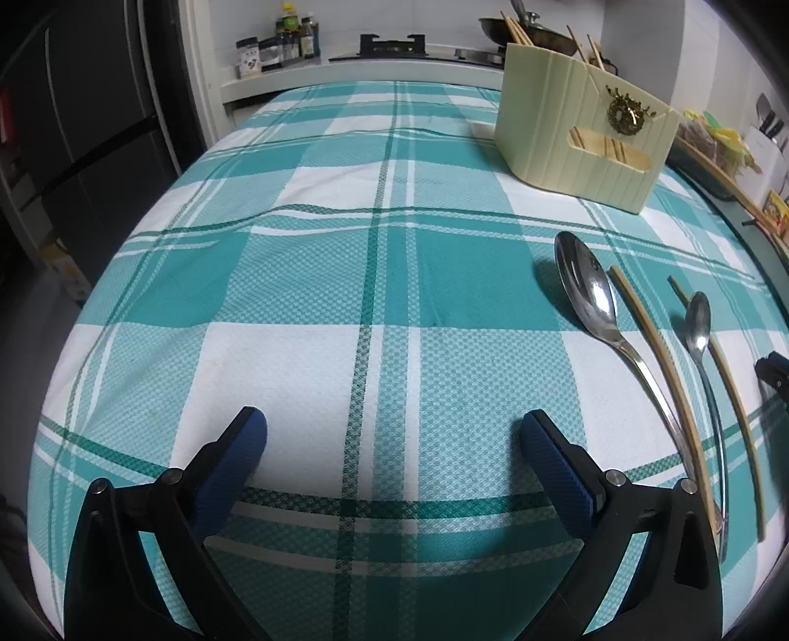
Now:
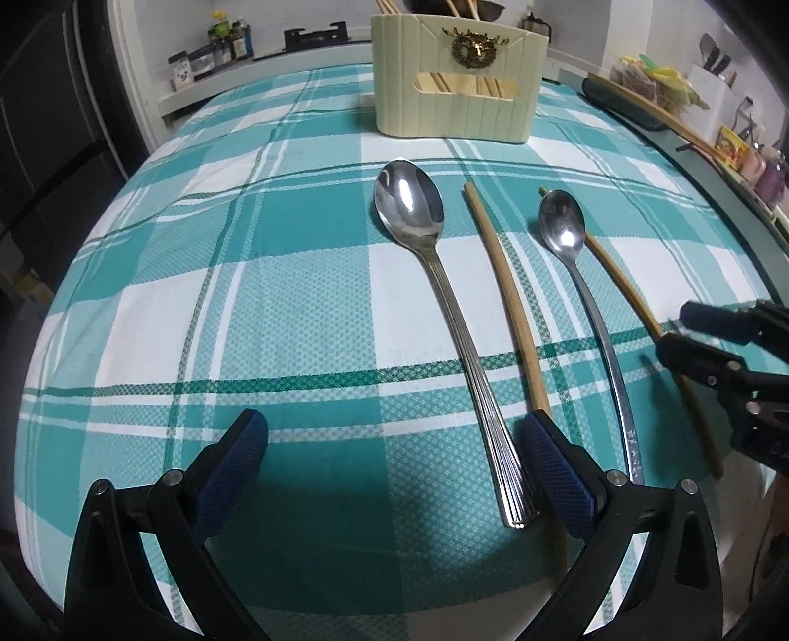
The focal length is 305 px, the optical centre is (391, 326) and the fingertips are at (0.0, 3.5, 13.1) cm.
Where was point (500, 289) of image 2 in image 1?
[671, 390]
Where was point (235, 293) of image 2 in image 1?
[418, 376]
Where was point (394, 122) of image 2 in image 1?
[537, 171]
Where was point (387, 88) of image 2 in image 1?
[539, 134]
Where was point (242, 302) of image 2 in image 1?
[432, 391]
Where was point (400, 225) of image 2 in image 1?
[596, 317]
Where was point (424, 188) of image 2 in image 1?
[598, 271]
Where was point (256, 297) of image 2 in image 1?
[452, 387]
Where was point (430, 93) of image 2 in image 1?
[579, 150]
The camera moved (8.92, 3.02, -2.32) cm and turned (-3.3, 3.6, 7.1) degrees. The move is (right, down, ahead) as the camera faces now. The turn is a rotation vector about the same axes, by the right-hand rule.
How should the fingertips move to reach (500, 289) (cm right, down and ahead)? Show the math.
In image 1: (671, 390)
Lens distortion: too large to triangulate
Depth ≈ 14.6 cm
Right of the camera ≈ 5.5 cm
Down from the camera ≈ -1.9 cm
Offset = (right, down, depth) − fingertips = (5.5, -1.9, 14.6) − (0.0, 3.5, 13.1) = (5.5, -5.4, 1.5) cm
Between the fingers? no
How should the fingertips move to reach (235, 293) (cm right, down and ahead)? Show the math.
In image 1: (418, 376)
Lens distortion: too large to triangulate
Depth ≈ 14.8 cm
Right of the camera ≈ -8.4 cm
Down from the camera ≈ -1.8 cm
Offset = (right, down, depth) − fingertips = (-8.4, -1.8, 14.8) − (0.0, 3.5, 13.1) = (-8.4, -5.3, 1.7) cm
Between the fingers? no
